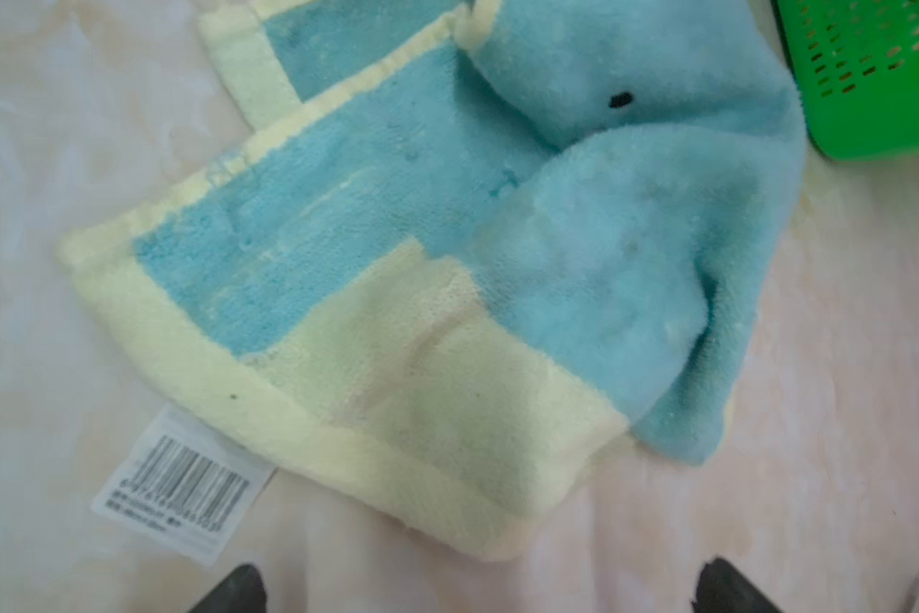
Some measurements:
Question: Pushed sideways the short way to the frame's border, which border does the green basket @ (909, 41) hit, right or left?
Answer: right

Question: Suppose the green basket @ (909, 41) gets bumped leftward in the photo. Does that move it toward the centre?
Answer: yes

